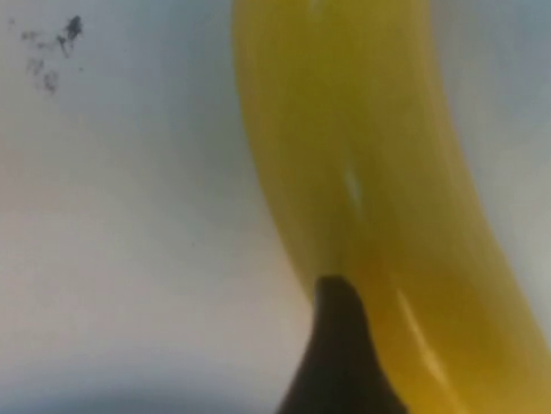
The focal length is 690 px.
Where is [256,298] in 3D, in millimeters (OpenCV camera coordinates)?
(-4, 21, 153)

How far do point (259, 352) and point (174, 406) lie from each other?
2.2 cm

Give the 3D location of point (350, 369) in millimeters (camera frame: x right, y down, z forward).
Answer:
(9, 20, 85)

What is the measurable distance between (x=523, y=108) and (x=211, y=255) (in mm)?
90

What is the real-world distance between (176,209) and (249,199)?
1.7 cm

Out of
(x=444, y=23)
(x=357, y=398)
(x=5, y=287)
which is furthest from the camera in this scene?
(x=444, y=23)

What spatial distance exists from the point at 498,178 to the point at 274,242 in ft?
0.201

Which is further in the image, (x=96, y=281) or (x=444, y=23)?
(x=444, y=23)

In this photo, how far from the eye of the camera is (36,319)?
137 millimetres

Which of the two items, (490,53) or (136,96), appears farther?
(490,53)

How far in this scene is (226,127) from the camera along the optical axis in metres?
0.153

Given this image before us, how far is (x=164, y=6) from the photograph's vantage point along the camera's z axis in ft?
0.489

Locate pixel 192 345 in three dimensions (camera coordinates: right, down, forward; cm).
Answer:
(-1.8, 3.0, 14.8)

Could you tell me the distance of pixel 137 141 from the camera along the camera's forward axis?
0.479 ft

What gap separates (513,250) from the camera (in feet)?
0.578

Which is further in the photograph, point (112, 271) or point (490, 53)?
point (490, 53)

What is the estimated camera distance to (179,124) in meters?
0.149

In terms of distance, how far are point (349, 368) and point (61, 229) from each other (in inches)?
3.06

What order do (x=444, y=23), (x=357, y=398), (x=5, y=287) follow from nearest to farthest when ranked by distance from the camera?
(x=357, y=398), (x=5, y=287), (x=444, y=23)

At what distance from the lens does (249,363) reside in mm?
152

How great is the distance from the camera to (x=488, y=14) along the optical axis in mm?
177

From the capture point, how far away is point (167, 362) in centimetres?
14.6
